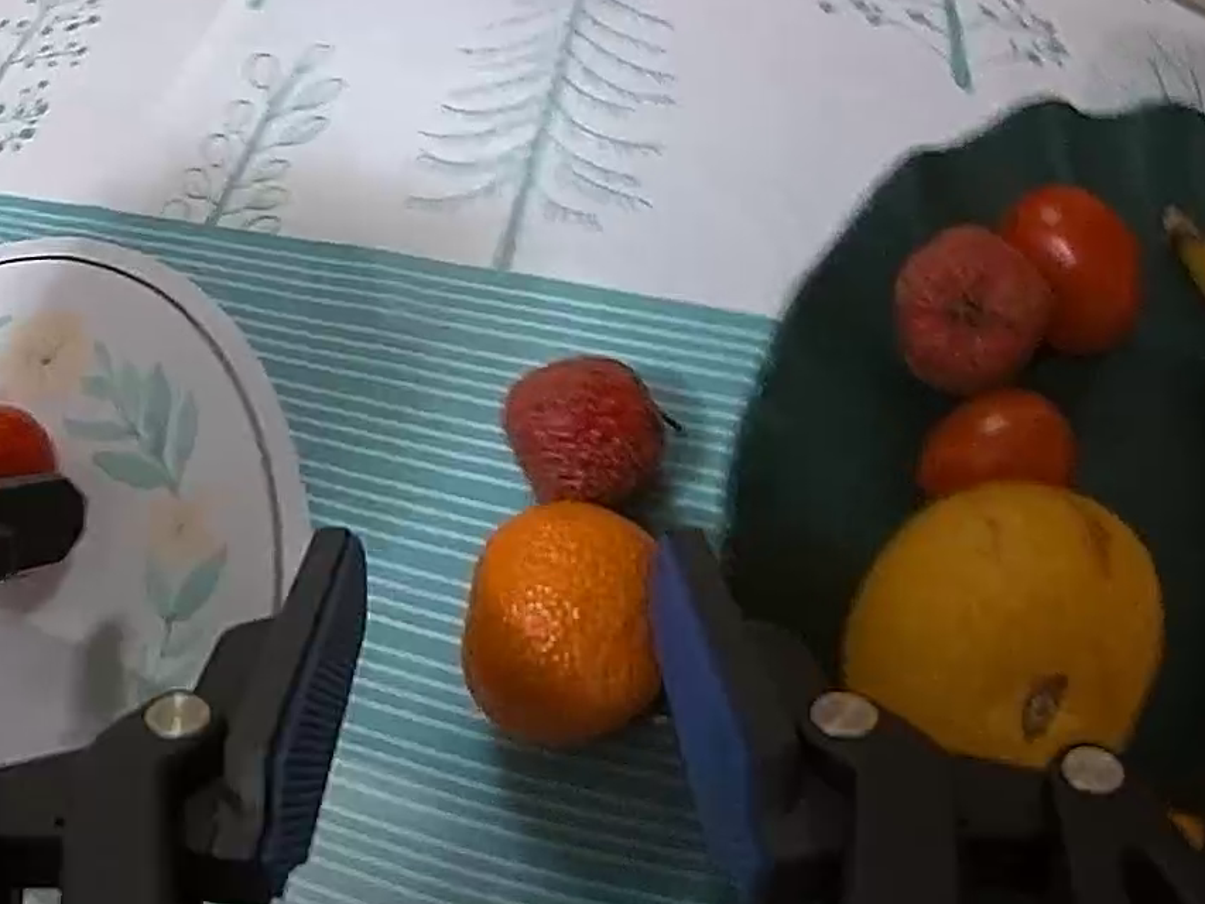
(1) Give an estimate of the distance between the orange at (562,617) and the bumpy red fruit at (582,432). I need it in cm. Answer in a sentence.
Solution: Taking depth into account, the orange and the bumpy red fruit are 3.5 cm apart.
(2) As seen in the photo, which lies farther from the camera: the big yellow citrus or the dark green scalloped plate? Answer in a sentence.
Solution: Of the big yellow citrus and the dark green scalloped plate, the one with the larger depth is the dark green scalloped plate.
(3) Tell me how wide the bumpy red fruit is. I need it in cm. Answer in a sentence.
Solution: The bumpy red fruit is roughly 2.6 cm across.
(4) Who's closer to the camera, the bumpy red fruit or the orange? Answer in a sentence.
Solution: From the camera's viewpoint, the closer of the bumpy red fruit and the orange is the orange.
